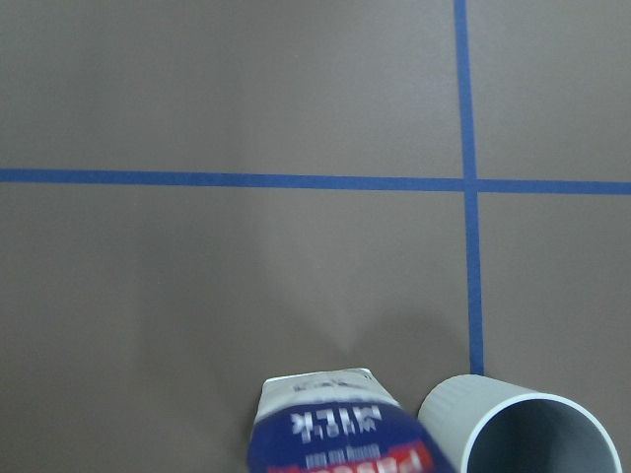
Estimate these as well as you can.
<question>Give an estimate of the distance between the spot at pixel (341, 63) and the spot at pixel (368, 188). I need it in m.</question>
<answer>0.100</answer>
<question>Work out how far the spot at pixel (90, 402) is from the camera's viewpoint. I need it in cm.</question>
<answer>30.6</answer>
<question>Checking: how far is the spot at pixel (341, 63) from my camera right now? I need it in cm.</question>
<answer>35.0</answer>
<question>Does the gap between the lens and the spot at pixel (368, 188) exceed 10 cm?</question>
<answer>Yep.</answer>
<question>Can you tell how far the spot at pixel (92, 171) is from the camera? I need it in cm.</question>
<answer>32.9</answer>
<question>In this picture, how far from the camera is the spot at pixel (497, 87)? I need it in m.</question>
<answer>0.353</answer>
